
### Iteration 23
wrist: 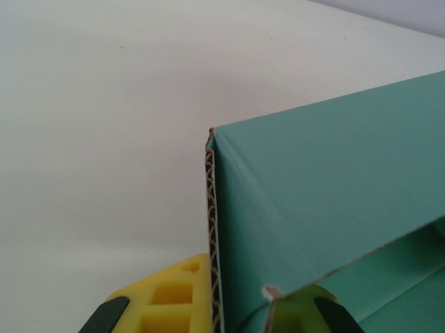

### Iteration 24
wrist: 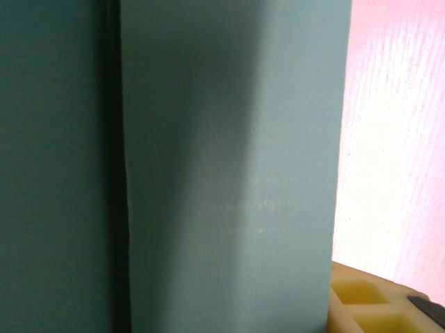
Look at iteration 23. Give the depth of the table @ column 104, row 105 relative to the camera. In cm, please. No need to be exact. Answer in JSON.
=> {"answer_cm": 25}
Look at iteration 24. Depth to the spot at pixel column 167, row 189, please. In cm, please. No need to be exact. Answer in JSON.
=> {"answer_cm": 5}
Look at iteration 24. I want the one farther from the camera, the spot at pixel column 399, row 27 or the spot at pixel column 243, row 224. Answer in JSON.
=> {"answer": "spot at pixel column 399, row 27"}
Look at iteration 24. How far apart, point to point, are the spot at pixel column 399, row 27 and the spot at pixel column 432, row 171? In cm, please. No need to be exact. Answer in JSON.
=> {"answer_cm": 8}
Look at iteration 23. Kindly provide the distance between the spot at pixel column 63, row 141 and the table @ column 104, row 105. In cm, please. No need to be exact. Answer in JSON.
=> {"answer_cm": 5}
